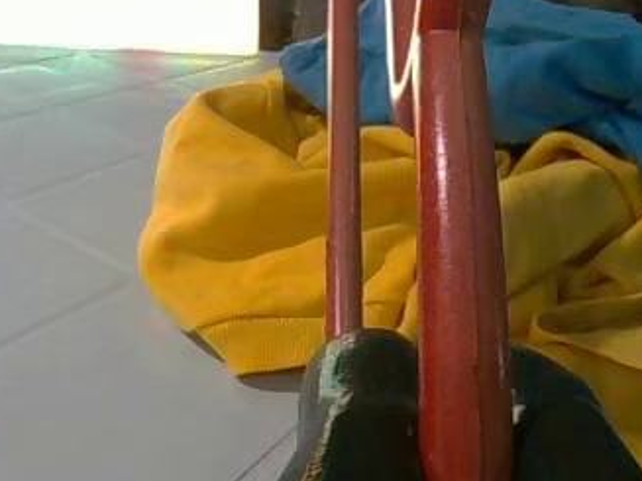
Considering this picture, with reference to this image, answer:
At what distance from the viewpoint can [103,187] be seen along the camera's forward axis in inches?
17.35

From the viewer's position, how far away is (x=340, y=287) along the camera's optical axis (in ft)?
0.422

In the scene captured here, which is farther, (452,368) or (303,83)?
(303,83)

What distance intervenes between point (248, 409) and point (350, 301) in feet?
0.481

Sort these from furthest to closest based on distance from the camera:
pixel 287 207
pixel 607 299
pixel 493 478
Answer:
1. pixel 287 207
2. pixel 607 299
3. pixel 493 478

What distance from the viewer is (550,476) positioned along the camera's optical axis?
0.061m

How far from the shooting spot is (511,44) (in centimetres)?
28.5

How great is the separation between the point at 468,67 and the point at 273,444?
184 mm

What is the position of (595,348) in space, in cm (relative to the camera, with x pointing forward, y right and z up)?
(23.7, 8.4, -3.3)

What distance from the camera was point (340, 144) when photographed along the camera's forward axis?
0.149m

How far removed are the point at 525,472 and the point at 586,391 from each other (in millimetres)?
13

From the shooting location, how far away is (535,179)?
0.256 m

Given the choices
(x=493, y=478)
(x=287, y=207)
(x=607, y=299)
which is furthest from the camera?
(x=287, y=207)

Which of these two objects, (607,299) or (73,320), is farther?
(73,320)

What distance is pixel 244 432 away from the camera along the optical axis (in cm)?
25.2

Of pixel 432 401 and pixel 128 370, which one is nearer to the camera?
pixel 432 401

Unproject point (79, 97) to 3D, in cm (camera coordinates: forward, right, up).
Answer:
(60.5, -17.2, 10.1)

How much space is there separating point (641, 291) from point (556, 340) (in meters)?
0.039

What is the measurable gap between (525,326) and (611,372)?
1.20 inches

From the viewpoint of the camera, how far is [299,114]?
355 millimetres

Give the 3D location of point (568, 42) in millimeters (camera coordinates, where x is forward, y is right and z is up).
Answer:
(262, 81, 64)

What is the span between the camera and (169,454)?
0.793ft

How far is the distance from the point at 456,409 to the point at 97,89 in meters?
0.599
